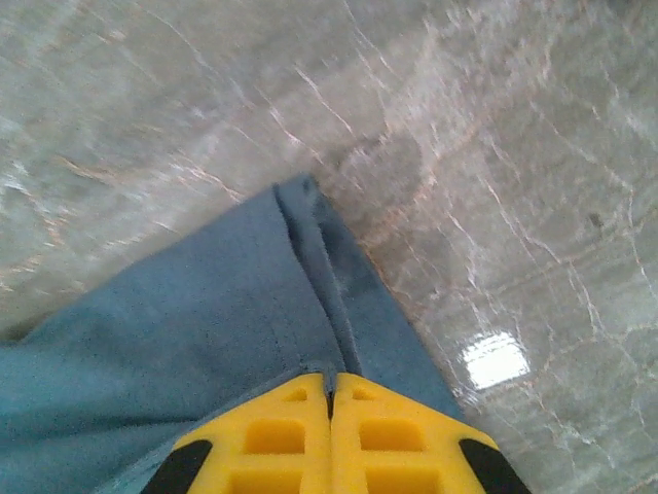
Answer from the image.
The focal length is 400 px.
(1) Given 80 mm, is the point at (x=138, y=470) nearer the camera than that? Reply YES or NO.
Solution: NO
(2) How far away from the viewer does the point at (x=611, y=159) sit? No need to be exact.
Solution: about 12 cm
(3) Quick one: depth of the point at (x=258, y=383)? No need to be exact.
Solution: about 14 cm
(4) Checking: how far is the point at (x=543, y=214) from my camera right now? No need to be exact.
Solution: about 13 cm
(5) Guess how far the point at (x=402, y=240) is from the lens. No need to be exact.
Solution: about 13 cm
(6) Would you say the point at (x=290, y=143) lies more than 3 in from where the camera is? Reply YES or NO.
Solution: YES
